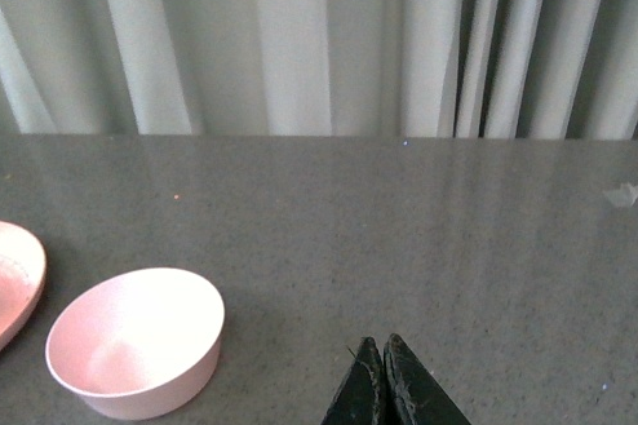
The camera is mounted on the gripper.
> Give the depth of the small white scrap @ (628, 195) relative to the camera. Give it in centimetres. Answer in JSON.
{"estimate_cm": 57.7}
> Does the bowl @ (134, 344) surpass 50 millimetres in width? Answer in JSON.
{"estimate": true}
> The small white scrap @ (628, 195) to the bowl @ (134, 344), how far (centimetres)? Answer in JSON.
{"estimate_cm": 53.2}
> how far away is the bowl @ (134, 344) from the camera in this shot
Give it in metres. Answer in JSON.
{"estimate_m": 0.392}
